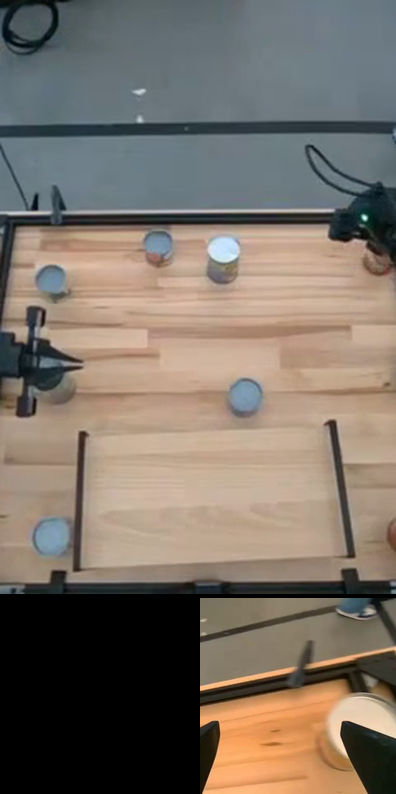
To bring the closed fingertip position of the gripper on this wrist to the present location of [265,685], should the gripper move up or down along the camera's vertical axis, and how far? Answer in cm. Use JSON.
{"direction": "up", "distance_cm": 3.7}

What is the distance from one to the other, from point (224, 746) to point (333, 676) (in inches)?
8.07

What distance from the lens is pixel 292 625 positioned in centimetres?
149.5

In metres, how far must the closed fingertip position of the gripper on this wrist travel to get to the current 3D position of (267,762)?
0.163

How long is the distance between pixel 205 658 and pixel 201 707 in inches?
50.21

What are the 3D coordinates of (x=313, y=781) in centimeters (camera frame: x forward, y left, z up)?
(24.1, -1.9, -11.4)

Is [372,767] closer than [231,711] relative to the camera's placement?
Yes

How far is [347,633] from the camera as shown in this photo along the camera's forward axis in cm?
142.0

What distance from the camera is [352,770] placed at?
9.81 inches

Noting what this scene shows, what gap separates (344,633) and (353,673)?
123.1 centimetres

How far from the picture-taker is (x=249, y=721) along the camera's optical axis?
0.274m

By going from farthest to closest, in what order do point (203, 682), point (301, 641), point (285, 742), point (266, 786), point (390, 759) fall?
point (301, 641), point (203, 682), point (285, 742), point (266, 786), point (390, 759)

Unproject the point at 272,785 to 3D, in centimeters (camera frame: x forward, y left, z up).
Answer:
(23.7, 3.5, -12.2)

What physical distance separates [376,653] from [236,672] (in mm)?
1162

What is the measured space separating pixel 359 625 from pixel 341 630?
0.142 metres

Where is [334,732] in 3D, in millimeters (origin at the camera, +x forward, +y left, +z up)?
(230, -44, -46)

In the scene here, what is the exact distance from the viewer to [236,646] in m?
1.411

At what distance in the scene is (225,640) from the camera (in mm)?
1440

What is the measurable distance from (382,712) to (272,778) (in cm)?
16.7

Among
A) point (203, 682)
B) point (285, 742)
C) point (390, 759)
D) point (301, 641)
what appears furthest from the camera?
point (301, 641)

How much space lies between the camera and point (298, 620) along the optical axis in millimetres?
1510

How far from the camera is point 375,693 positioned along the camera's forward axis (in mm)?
284

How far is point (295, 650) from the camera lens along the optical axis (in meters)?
1.382

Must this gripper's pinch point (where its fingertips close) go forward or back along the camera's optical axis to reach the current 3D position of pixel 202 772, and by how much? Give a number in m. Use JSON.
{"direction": "back", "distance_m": 0.032}

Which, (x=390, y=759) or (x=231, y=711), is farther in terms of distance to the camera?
(x=231, y=711)

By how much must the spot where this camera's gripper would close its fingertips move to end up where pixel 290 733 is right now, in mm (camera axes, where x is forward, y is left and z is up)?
(159, 3, -38)

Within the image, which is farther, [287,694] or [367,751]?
[287,694]
